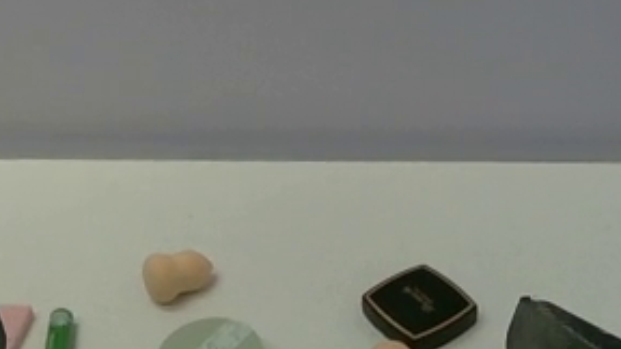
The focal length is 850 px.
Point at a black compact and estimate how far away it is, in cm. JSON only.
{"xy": [421, 309], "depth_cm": 62.1}
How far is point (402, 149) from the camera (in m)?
0.841
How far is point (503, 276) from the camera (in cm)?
66.4
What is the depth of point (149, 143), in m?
0.885
